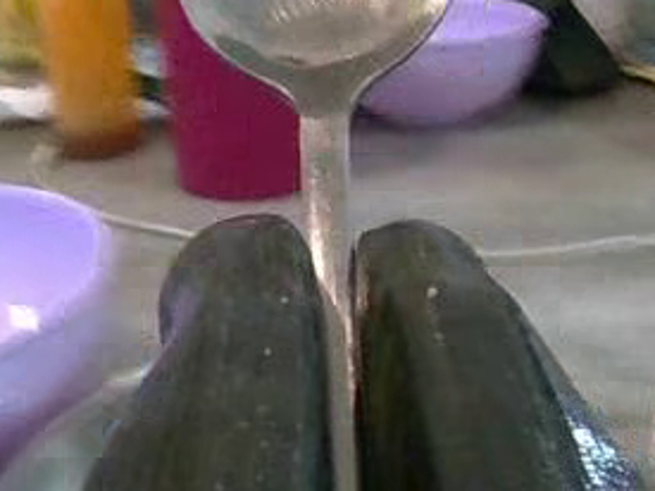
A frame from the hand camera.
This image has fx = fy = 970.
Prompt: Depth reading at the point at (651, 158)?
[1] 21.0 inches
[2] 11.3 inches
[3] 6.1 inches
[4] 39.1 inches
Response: [1] 21.0 inches

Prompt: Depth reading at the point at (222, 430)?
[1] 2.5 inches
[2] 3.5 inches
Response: [1] 2.5 inches

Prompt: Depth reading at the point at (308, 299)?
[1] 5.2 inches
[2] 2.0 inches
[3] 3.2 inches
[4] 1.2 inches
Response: [3] 3.2 inches

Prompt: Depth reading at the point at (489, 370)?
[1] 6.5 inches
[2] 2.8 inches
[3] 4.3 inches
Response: [2] 2.8 inches

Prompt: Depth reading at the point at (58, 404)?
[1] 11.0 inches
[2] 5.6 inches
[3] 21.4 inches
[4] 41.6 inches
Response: [1] 11.0 inches

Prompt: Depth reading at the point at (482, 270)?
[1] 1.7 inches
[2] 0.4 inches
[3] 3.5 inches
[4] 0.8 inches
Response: [3] 3.5 inches

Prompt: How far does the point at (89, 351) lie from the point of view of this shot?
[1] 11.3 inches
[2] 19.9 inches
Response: [1] 11.3 inches

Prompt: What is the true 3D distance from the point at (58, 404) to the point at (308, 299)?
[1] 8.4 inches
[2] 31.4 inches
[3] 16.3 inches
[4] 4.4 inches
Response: [1] 8.4 inches

